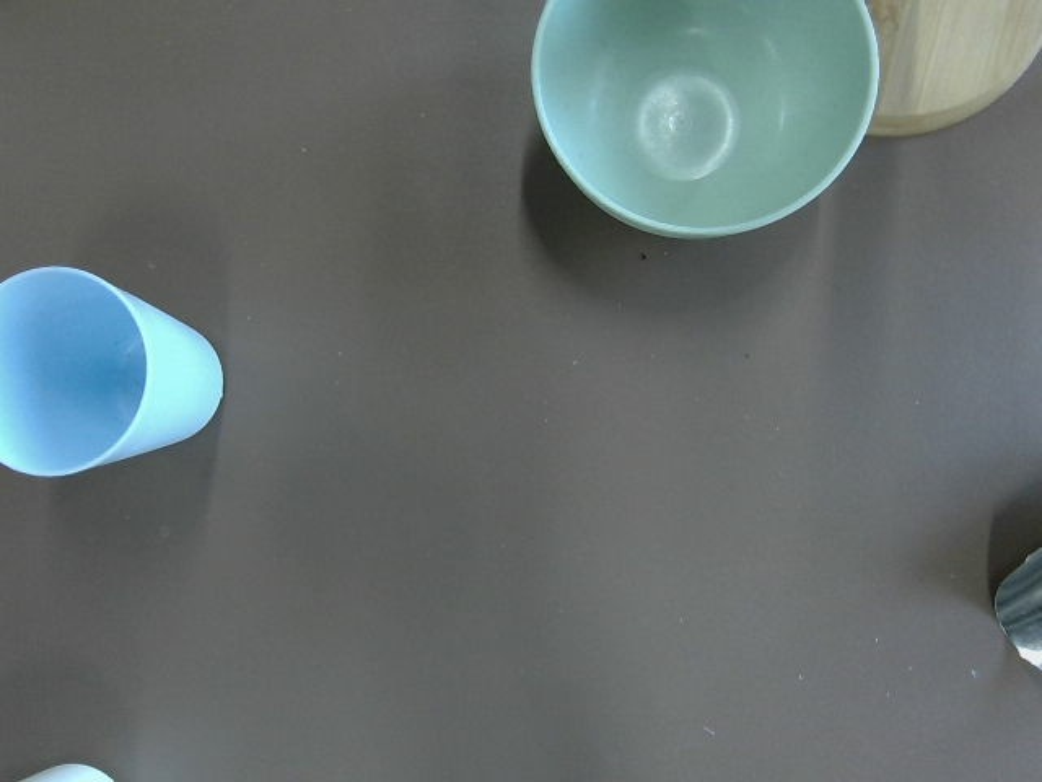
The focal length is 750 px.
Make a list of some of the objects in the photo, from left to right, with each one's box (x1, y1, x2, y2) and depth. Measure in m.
- light blue cup: [0, 267, 223, 476]; 0.347 m
- light blue cup: [531, 0, 879, 238]; 0.347 m
- round wooden board: [869, 0, 1042, 135]; 0.339 m

